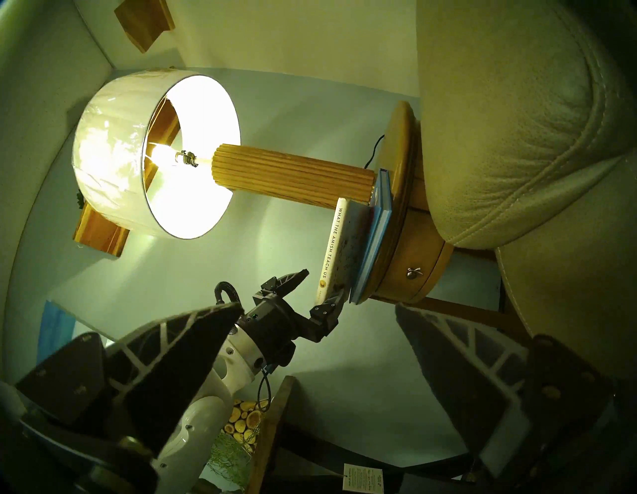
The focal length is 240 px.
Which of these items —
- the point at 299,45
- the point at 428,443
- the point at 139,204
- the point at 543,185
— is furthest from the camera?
the point at 299,45

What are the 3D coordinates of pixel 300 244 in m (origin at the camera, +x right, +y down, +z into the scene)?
(-0.059, 0.009, 0.956)

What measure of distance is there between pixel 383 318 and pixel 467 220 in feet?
2.553

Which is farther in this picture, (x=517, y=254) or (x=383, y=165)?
(x=383, y=165)

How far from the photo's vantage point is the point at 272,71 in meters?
1.259

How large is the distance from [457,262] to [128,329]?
1353 millimetres

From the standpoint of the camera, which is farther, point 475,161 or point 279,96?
point 279,96

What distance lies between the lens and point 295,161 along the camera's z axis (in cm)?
59.8

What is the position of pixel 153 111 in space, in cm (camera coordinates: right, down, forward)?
(-32.8, -26.6, 43.8)

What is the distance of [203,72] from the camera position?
4.194 feet

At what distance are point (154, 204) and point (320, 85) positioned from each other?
1008 mm

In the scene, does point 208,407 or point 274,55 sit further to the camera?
point 274,55

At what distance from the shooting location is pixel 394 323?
0.864 meters

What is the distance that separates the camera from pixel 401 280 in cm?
44.5

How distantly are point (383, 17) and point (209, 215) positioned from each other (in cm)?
103.6

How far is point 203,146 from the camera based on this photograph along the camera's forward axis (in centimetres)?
84.4

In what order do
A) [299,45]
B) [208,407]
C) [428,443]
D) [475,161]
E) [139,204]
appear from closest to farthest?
[475,161], [208,407], [139,204], [428,443], [299,45]

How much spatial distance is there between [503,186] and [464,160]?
0.107ft

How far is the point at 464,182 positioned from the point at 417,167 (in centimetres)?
25.1

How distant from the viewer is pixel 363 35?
3.067 ft

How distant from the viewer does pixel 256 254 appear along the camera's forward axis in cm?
94.8

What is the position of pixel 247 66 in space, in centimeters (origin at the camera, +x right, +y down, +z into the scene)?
(-37.7, -98.3, 124.3)

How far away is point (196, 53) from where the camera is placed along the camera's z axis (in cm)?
119.6
